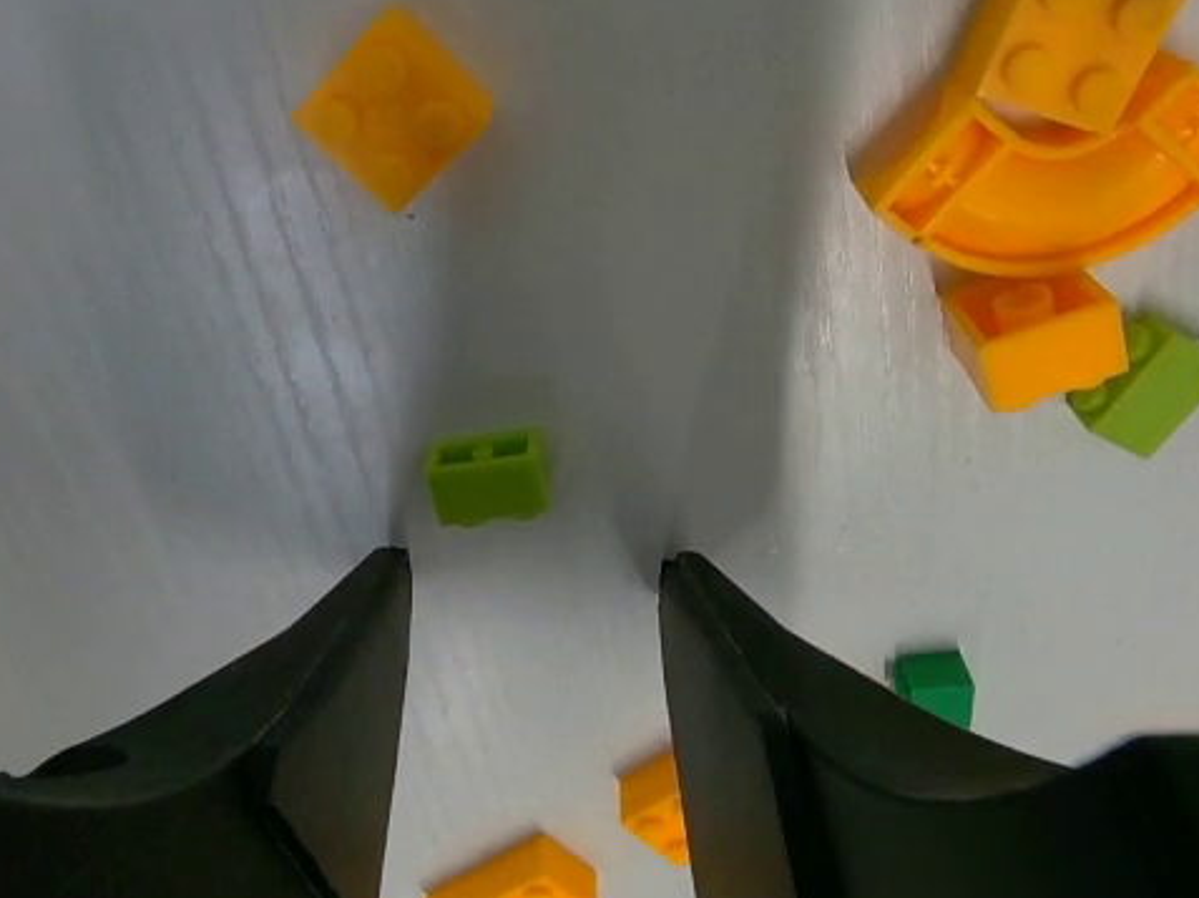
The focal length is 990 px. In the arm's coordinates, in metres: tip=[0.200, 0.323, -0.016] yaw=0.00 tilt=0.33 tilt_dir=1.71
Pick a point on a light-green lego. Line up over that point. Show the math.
Light-green lego: at (486, 476)
Spot straight below the gripper: (532, 562)
Offset right in the image ~ -0.006 m
Offset up in the image ~ 0.019 m
Image right, in the arm's axes = (cos(yaw), sin(yaw)) = (cos(0.00), sin(0.00)) = (1.000, 0.000)
Image up, in the arm's axes = (-sin(yaw), cos(yaw)) = (0.000, 1.000)
Move = offset right * image right + offset up * image up = -0.006 * (1.000, 0.000) + 0.019 * (0.000, 1.000) = (-0.006, 0.019) m
Target = tip + move = (0.200, 0.323) + (-0.006, 0.019) = (0.194, 0.342) m
Length of the move = sqrt((-0.006)**2 + 0.019**2) = 0.01992 m
Lined up before the move (within 0.02 m)? 0.01992 < 0.02, so yes
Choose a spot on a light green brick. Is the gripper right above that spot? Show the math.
Light green brick: at (1139, 411)
Spot straight below the gripper: (532, 562)
Offset right in the image ~ 0.079 m
Offset up in the image ~ 0.032 m
Image right, in the arm's axes = (cos(yaw), sin(yaw)) = (cos(0.00), sin(0.00)) = (1.000, 0.000)
Image up, in the arm's axes = (-sin(yaw), cos(yaw)) = (0.000, 1.000)
Move = offset right * image right + offset up * image up = 0.079 * (1.000, 0.000) + 0.032 * (0.000, 1.000) = (0.079, 0.032) m
Target = tip + move = (0.200, 0.323) + (0.079, 0.032) = (0.279, 0.355) m
Length of the move = sqrt(0.079**2 + 0.032**2) = 0.085 m
Lined up (within 0.02 m)? 0.085 >= 0.02, so no
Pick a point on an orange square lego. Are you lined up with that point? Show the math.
Orange square lego: at (400, 109)
Spot straight below the gripper: (532, 562)
Offset right in the image ~ -0.013 m
Offset up in the image ~ 0.069 m
Image right, in the arm's axes = (cos(yaw), sin(yaw)) = (cos(0.00), sin(0.00)) = (1.000, 0.000)
Image up, in the arm's axes = (-sin(yaw), cos(yaw)) = (0.000, 1.000)
Move = offset right * image right + offset up * image up = -0.013 * (1.000, 0.000) + 0.069 * (0.000, 1.000) = (-0.013, 0.069) m
Target = tip + move = (0.200, 0.323) + (-0.013, 0.069) = (0.187, 0.392) m
Length of the move = sqrt((-0.013)**2 + 0.069**2) = 0.070 m
Lined up (within 0.02 m)? 0.070 >= 0.02, so no
